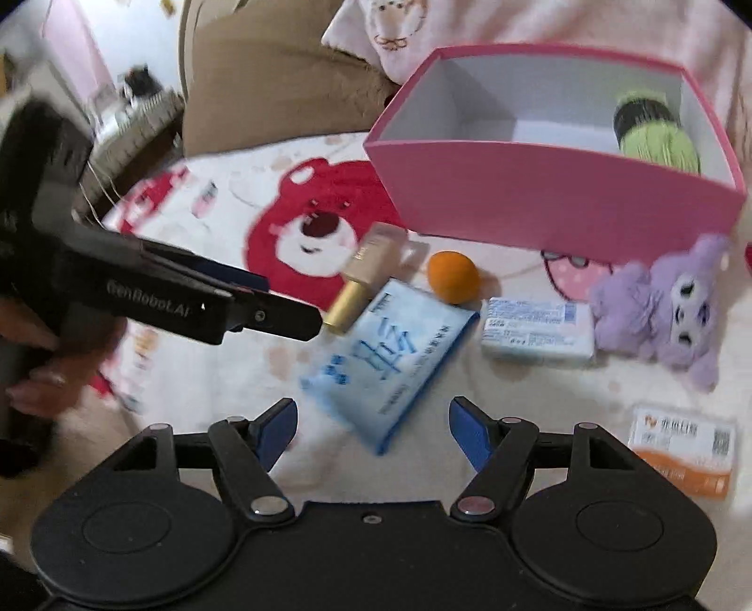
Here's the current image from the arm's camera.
### Could you tell me whether the blue tissue pack would fit into a gap 10 cm wide? Answer yes or no.
Yes

### width of the orange sponge?
Roughly 4.1 cm

### Which one is deeper in the image, the blue tissue pack or the pink box?
The blue tissue pack

